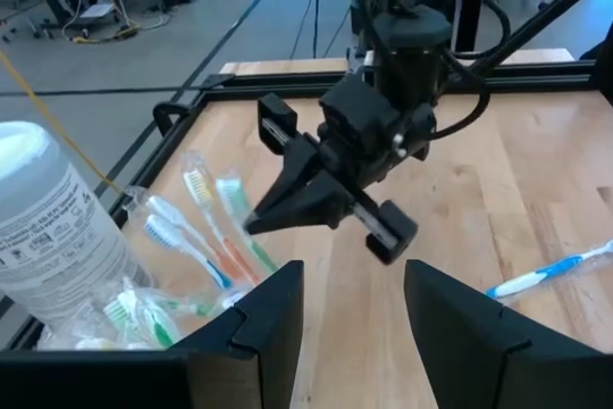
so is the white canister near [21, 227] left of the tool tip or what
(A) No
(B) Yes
(B) Yes
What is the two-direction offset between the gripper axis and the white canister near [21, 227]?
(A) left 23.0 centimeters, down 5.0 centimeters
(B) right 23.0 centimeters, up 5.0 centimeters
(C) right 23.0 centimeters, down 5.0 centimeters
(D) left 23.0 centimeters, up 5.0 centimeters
(A) left 23.0 centimeters, down 5.0 centimeters
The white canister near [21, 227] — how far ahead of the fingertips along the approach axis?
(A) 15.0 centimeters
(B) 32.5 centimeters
(A) 15.0 centimeters
